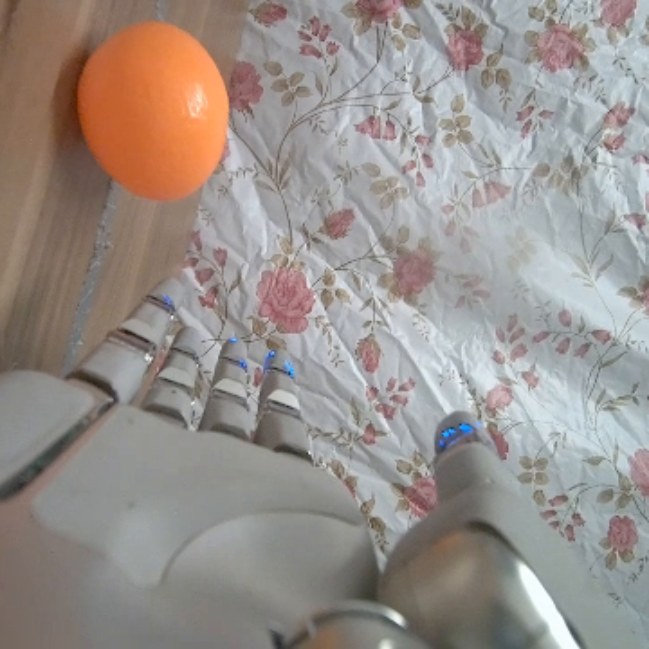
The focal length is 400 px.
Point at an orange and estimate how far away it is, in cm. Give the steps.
Location: (150, 89)
Edge pixels: (92, 154), (217, 71)
Size in the image = √((217 − 92)² + (154 − 71)²) = 150 px
Real size ≈ 7.1 cm
Depth = focal length × real size ÷ size in the image = 400 × 7.1 ÷ 150 = 18.9 cm
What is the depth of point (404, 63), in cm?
52.3
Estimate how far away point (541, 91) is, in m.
0.523
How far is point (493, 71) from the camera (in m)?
0.524
